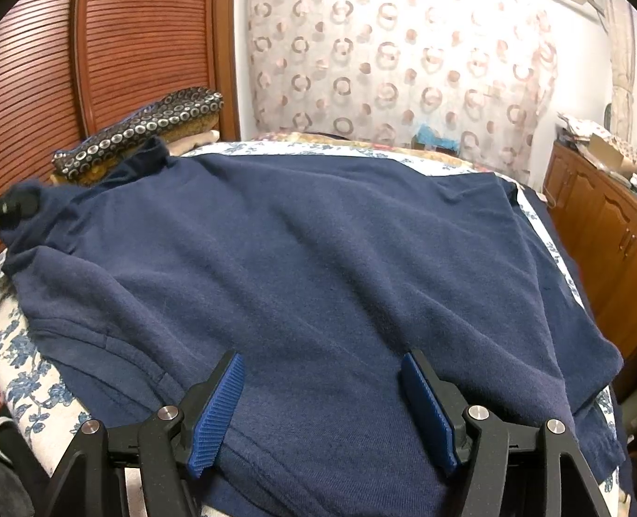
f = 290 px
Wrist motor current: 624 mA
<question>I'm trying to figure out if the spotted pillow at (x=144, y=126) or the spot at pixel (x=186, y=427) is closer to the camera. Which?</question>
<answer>spot at pixel (x=186, y=427)</answer>
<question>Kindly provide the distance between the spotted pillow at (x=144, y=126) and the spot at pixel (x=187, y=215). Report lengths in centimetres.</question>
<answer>27.1</answer>
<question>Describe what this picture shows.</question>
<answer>Two black grippers with blue pads are over a dark blue garment spread on a bed with a floral sheet, with a wooden headboard, a patterned curtain and a wooden cabinet behind.</answer>
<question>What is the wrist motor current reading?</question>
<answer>624 mA</answer>
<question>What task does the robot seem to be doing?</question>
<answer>Folding or spreading out clothing</answer>
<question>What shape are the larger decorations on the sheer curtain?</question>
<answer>Rings, or open circles</answer>
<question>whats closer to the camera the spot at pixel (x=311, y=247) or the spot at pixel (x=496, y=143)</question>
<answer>spot at pixel (x=311, y=247)</answer>
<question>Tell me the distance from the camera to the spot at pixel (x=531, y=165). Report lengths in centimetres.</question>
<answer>155.2</answer>
